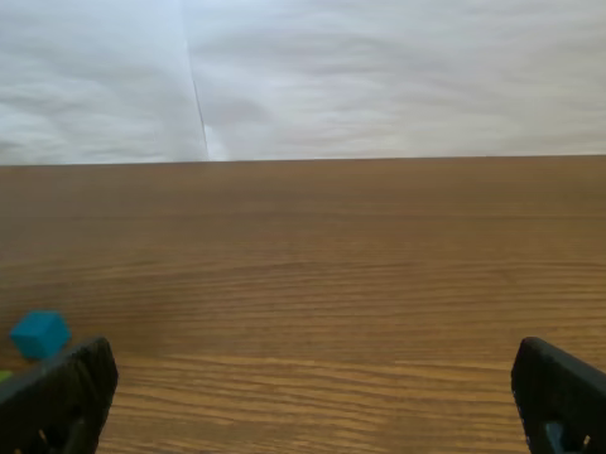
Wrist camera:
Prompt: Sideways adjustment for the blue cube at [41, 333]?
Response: Left by 21.5 cm

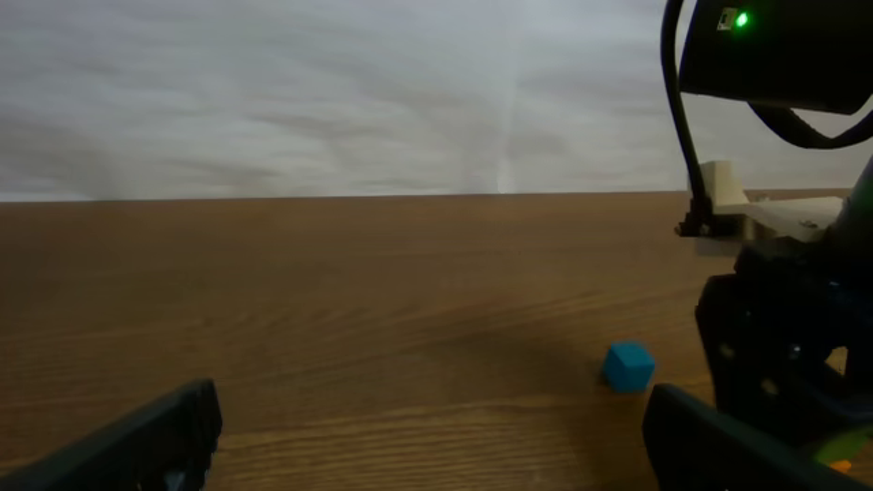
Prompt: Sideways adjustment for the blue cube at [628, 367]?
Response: Right by 13.9 cm

